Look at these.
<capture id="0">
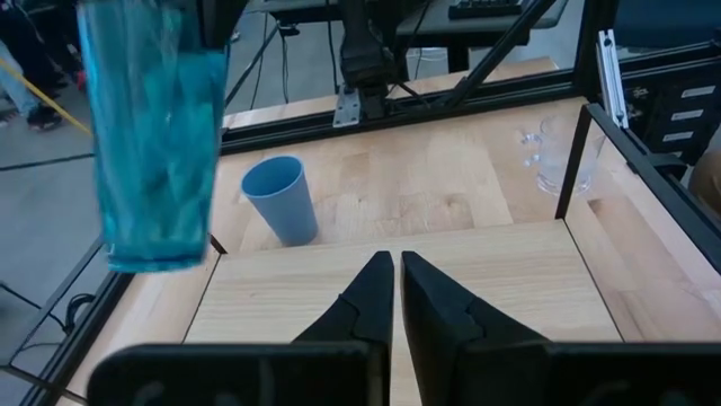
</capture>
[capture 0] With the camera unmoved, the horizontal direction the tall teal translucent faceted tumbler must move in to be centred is right.
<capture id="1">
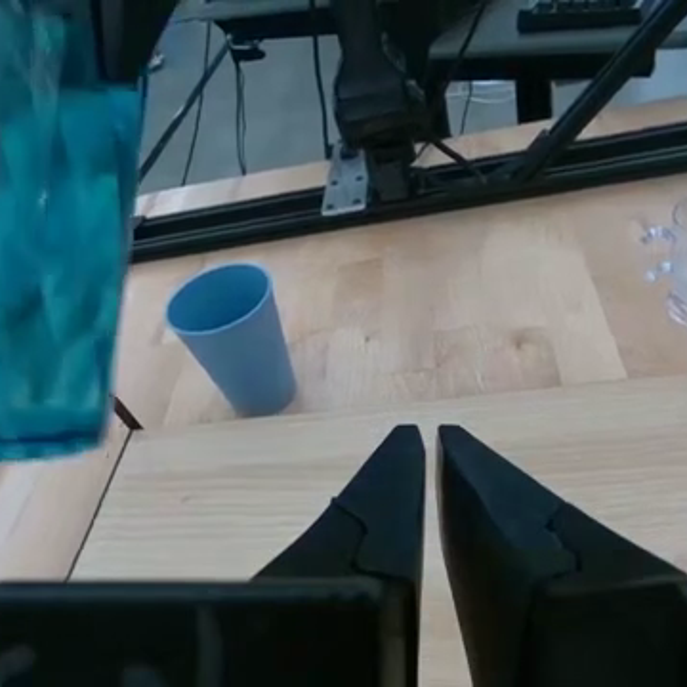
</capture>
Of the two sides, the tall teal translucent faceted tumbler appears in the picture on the left.
